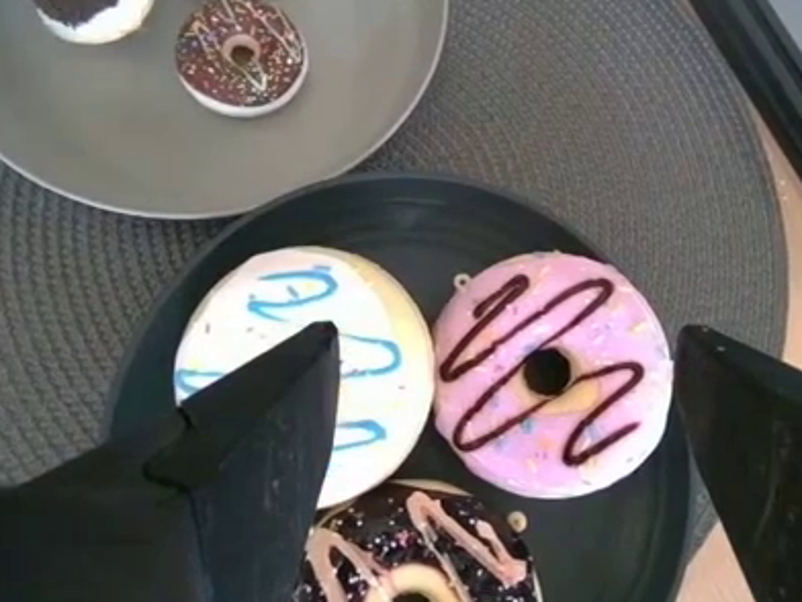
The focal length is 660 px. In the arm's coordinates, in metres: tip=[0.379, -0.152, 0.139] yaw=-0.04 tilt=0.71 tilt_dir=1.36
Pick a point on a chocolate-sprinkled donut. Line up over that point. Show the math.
Chocolate-sprinkled donut: pixel (410, 580)
Going straight down, the gripper lands at: (422, 441)
Error right in the image ≈ -0.006 m
Error up in the image ≈ -0.043 m
Image right, in the arm's axes = (cos(yaw), sin(yaw)) = (cos(-0.04), sin(-0.04)) = (0.999, -0.040)
Image up, in the arm's axes = (-sin(yaw), cos(yaw)) = (0.040, 0.999)
Move = error right × image right + error up × image up = -0.006 × (0.999, -0.040) + (-0.043) × (0.040, 0.999) = (-0.008, -0.043) m
New position = tip + move = (0.379, -0.152) + (-0.008, -0.043) = (0.371, -0.195) m
Distance to move = √((-0.008)² + (-0.043)²) = 0.044 m
Lined up already (within 0.02 m)? 0.044 ≥ 0.02, so no
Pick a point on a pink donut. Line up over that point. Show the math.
Pink donut: pixel (551, 375)
Going straight down, the gripper lands at: (422, 441)
Error right in the image ≈ 0.042 m
Error up in the image ≈ 0.021 m
Image right, in the arm's axes = (cos(yaw), sin(yaw)) = (cos(-0.04), sin(-0.04)) = (0.999, -0.040)
Image up, in the arm's axes = (-sin(yaw), cos(yaw)) = (0.040, 0.999)
Move = error right × image right + error up × image up = 0.042 × (0.999, -0.040) + 0.021 × (0.040, 0.999) = (0.043, 0.019) m
New position = tip + move = (0.379, -0.152) + (0.043, 0.019) = (0.422, -0.133) m
Distance to move = √(0.043² + 0.019²) = 0.047 m
Lined up already (within 0.02 m)? 0.047 ≥ 0.02, so no
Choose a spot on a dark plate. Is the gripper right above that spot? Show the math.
Dark plate: pixel (663, 510)
Going straight down, the gripper lands at: (422, 441)
Error right in the image ≈ 0.086 m
Error up in the image ≈ -0.025 m
Image right, in the arm's axes = (cos(yaw), sin(yaw)) = (cos(-0.04), sin(-0.04)) = (0.999, -0.040)
Image up, in the arm's axes = (-sin(yaw), cos(yaw)) = (0.040, 0.999)
Move = error right × image right + error up × image up = 0.086 × (0.999, -0.040) + (-0.025) × (0.040, 0.999) = (0.085, -0.028) m
New position = tip + move = (0.379, -0.152) + (0.085, -0.028) = (0.464, -0.180) m
Distance to move = √(0.085² + (-0.028)²) = 0.089 m
Lined up (within 0.02 m)? 0.089 ≥ 0.02, so no
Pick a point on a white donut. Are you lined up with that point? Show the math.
White donut: pixel (375, 332)
Going straight down, the gripper lands at: (422, 441)
Error right in the image ≈ -0.019 m
Error up in the image ≈ 0.029 m
Image right, in the arm's axes = (cos(yaw), sin(yaw)) = (cos(-0.04), sin(-0.04)) = (0.999, -0.040)
Image up, in the arm's axes = (-sin(yaw), cos(yaw)) = (0.040, 0.999)
Move = error right × image right + error up × image up = -0.019 × (0.999, -0.040) + 0.029 × (0.040, 0.999) = (-0.018, 0.030) m
New position = tip + move = (0.379, -0.152) + (-0.018, 0.030) = (0.361, -0.122) m
Distance to move = √((-0.018)² + 0.030²) = 0.035 m
Lined up (within 0.02 m)? 0.035 ≥ 0.02, so no
